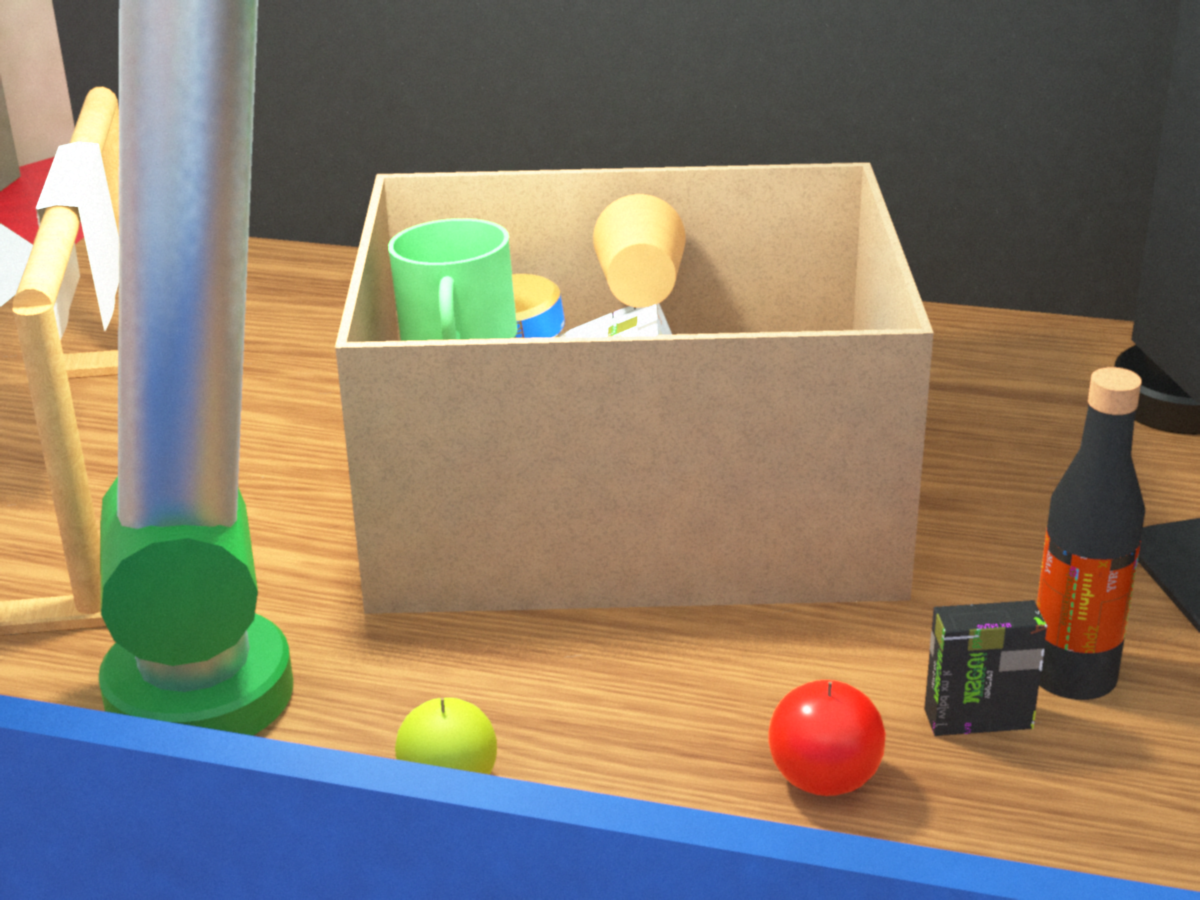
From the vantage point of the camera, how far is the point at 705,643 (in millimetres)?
1276

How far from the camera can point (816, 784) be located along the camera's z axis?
3.642ft

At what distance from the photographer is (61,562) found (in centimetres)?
138.0

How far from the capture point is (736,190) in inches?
57.59

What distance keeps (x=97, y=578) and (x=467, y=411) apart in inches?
11.86

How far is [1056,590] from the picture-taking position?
118.2 cm

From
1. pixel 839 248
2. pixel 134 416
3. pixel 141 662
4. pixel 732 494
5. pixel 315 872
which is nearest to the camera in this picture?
pixel 315 872

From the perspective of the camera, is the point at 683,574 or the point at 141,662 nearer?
the point at 141,662

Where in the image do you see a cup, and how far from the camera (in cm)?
[640, 248], 137.3 cm

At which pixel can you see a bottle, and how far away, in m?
(1093,547), 1.151 m

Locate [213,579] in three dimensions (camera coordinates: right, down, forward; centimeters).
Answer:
(-24.3, 8.1, 112.8)

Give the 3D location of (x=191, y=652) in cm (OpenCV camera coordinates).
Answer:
(-26.2, 13.0, 115.2)

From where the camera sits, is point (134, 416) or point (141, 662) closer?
point (134, 416)

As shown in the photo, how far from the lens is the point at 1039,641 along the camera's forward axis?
3.775 feet

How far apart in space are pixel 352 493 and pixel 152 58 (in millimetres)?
380

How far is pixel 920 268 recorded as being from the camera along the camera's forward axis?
5.628 feet

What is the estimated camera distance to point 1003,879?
2.255ft

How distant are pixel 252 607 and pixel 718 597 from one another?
35.0 cm

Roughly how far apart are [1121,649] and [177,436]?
635mm
